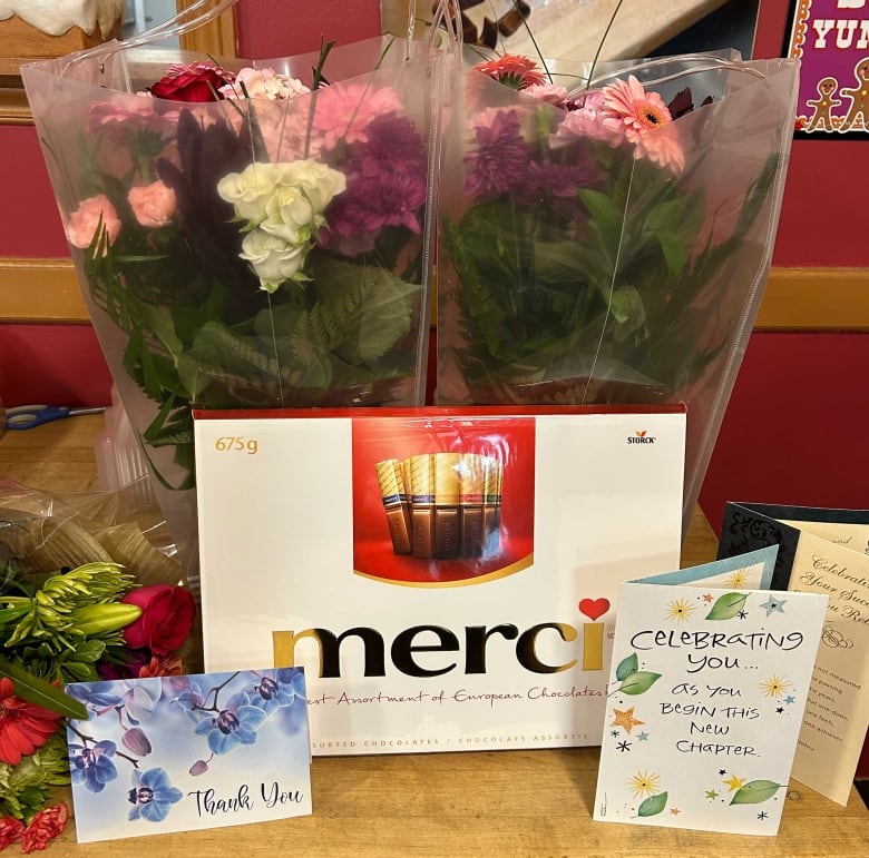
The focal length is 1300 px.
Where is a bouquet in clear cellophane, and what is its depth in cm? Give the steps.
Location: (607, 233)
Edge pixels: (527, 403), (691, 56)
Span in pixels = √((691 - 527)² + (403 - 56)²) = 384 px
Physical span ≈ 28.5 cm
Depth = focal length × physical span / span in pixels = 1300 × 28.5 / 384 = 96.5 cm
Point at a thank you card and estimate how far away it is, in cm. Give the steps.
Location: (189, 752)
Edge pixels: (71, 770), (305, 735)
Span in pixels = √((305 - 71)² + (770 - 735)²) = 237 px
Physical span ≈ 16.9 cm
Depth = focal length × physical span / span in pixels = 1300 × 16.9 / 237 = 92.7 cm
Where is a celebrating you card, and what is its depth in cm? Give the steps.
Location: (705, 698)
Edge pixels: (672, 825), (748, 555)
Span in pixels = √((748 - 672)² + (825 - 555)²) = 280 px
Physical span ≈ 19.9 cm
Depth = focal length × physical span / span in pixels = 1300 × 19.9 / 280 = 92.4 cm
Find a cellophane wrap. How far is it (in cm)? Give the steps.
Location: (245, 238)
Edge pixels: (192, 56), (290, 479)
Span in pixels = √((290 - 192)² + (479 - 56)²) = 434 px
Physical span ≈ 31.4 cm
Depth = focal length × physical span / span in pixels = 1300 × 31.4 / 434 = 94.1 cm
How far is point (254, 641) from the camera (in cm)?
99.1
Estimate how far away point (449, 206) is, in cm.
96.6
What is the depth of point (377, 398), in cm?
101.6
